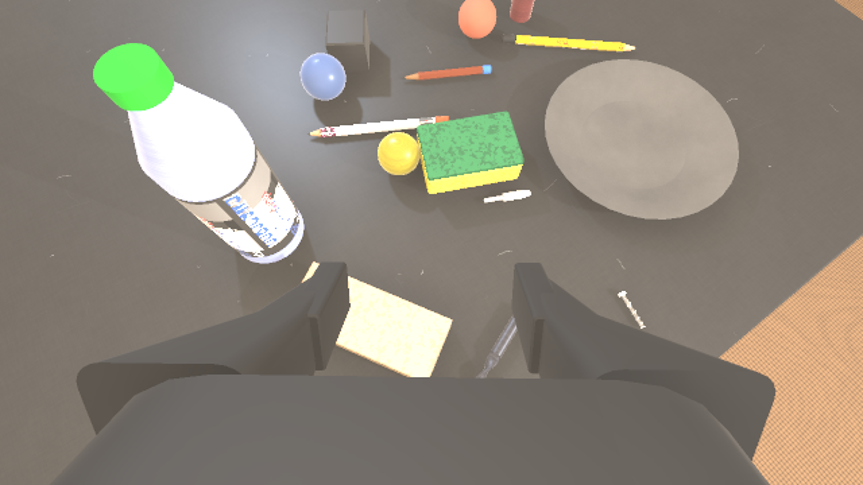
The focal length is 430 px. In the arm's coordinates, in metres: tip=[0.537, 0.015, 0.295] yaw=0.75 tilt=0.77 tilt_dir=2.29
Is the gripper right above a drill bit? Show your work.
Drill bit: at (499, 348)
Where the gripper would land if lowered vertically: (430, 364)
Offset right in the picture ≈ 0.053 m
Offset up in the picture ≈ 0.015 m
Picture right, in the arm's axes = (cos(yaw), sin(yaw)) = (cos(0.75), sin(0.75)) = (0.732, 0.682)
Picture up, in the arm's axes = (-sin(yaw), cos(yaw)) = (-0.682, 0.732)
Move = offset right · picture right + offset up · picture up = 0.053 · (0.732, 0.682) + 0.015 · (-0.682, 0.732) = (0.029, 0.047) m
New position = tip + move = (0.537, 0.015) + (0.029, 0.047) = (0.566, 0.062) m
Distance to move = √(0.029² + 0.047²) = 0.055 m
Lined up (within 0.02 m)? 0.055 ≥ 0.02, so no
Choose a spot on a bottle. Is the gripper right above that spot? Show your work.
Bottle: at (201, 155)
Where the gripper would land if lowered vertically: (430, 364)
Offset right in the picture ≈ -0.128 m
Offset up in the picture ≈ 0.097 m
Picture right, in the arm's axes = (cos(yaw), sin(yaw)) = (cos(0.75), sin(0.75)) = (0.732, 0.682)
Picture up, in the arm's axes = (-sin(yaw), cos(yaw)) = (-0.682, 0.732)
Move = offset right · picture right + offset up · picture up = -0.128 · (0.732, 0.682) + 0.097 · (-0.682, 0.732) = (-0.160, -0.016) m
New position = tip + move = (0.537, 0.015) + (-0.160, -0.016) = (0.377, -0.001) m
Distance to move = √((-0.160)² + (-0.016)²) = 0.161 m
Lined up (within 0.02 m)? 0.161 ≥ 0.02, so no
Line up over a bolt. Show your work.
Bolt: at (631, 309)
Where the gripper would land if lowered vertically: (430, 364)
Offset right in the picture ≈ 0.164 m
Offset up in the picture ≈ 0.048 m
Picture right, in the arm's axes = (cos(yaw), sin(yaw)) = (cos(0.75), sin(0.75)) = (0.732, 0.682)
Picture up, in the arm's axes = (-sin(yaw), cos(yaw)) = (-0.682, 0.732)
Move = offset right · picture right + offset up · picture up = 0.164 · (0.732, 0.682) + 0.048 · (-0.682, 0.732) = (0.087, 0.147) m
New position = tip + move = (0.537, 0.015) + (0.087, 0.147) = (0.624, 0.162) m
Distance to move = √(0.087² + 0.147²) = 0.171 m
Lined up before the move (within 0.02 m)? 0.171 ≥ 0.02, so no
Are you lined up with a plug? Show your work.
Plug: at (509, 196)
Where the gripper would land if lowered vertically: (430, 364)
Offset right in the picture ≈ 0.068 m
Offset up in the picture ≈ 0.150 m
Picture right, in the arm's axes = (cos(yaw), sin(yaw)) = (cos(0.75), sin(0.75)) = (0.732, 0.682)
Picture up, in the arm's axes = (-sin(yaw), cos(yaw)) = (-0.682, 0.732)
Move = offset right · picture right + offset up · picture up = 0.068 · (0.732, 0.682) + 0.150 · (-0.682, 0.732) = (-0.053, 0.156) m
New position = tip + move = (0.537, 0.015) + (-0.053, 0.156) = (0.484, 0.171) m
Distance to move = √((-0.053)² + 0.156²) = 0.165 m
Lined up (within 0.02 m)? 0.165 ≥ 0.02, so no
